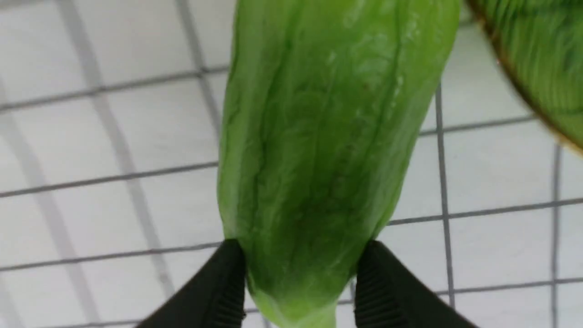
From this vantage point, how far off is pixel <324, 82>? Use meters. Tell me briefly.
It's 0.081 metres away.
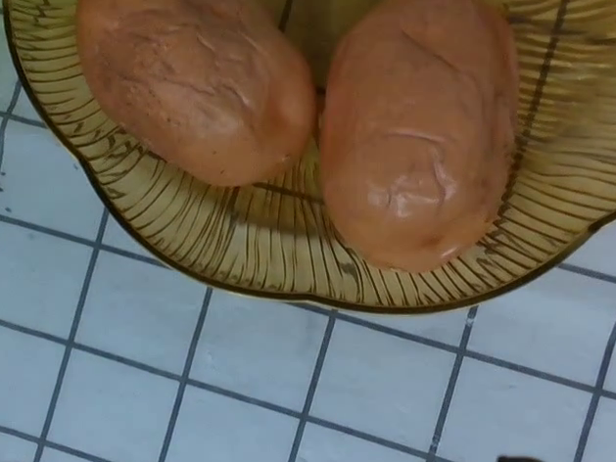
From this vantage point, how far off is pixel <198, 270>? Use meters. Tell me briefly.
It's 0.304 metres away.
